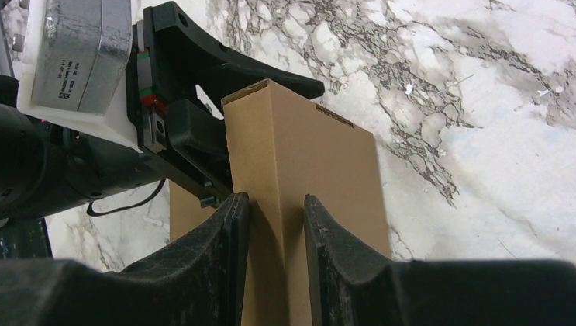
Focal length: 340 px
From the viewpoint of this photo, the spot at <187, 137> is 14.3 centimeters away.
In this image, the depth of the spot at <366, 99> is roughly 26.8 centimeters.
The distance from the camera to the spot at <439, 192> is 23.7 centimeters.
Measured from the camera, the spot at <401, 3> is 27.1 centimeters away.
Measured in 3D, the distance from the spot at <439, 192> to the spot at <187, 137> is 17.9 centimeters.
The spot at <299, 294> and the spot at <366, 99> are 18.0 centimeters apart.
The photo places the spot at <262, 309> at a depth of 13.3 centimeters.
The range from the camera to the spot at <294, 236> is 13.8 centimeters.
